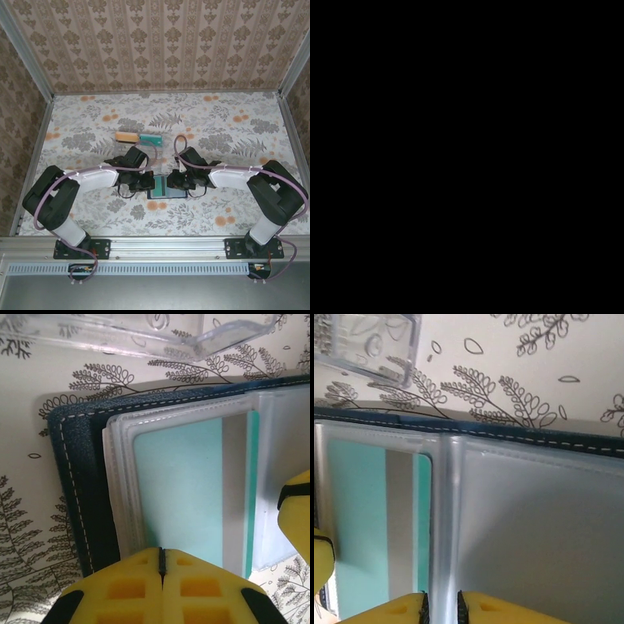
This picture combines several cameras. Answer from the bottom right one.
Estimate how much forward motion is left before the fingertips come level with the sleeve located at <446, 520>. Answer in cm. 2.1cm more.
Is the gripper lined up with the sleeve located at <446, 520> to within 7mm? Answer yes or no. No
